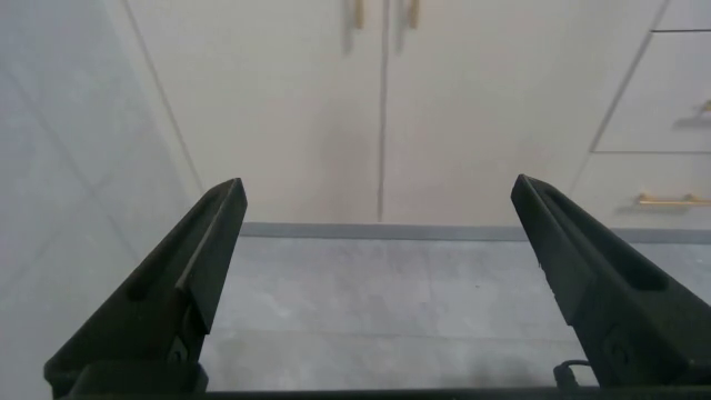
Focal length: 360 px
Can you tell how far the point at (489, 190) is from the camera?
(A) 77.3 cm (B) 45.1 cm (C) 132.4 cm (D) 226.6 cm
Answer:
(A) 77.3 cm
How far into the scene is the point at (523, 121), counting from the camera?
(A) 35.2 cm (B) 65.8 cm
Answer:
(B) 65.8 cm
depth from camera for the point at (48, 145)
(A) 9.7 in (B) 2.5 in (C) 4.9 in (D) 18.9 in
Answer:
(D) 18.9 in
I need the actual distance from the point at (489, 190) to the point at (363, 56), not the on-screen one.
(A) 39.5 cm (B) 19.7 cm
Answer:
(A) 39.5 cm
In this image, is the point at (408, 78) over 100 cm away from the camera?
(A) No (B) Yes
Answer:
(A) No
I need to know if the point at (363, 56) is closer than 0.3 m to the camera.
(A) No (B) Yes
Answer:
(A) No
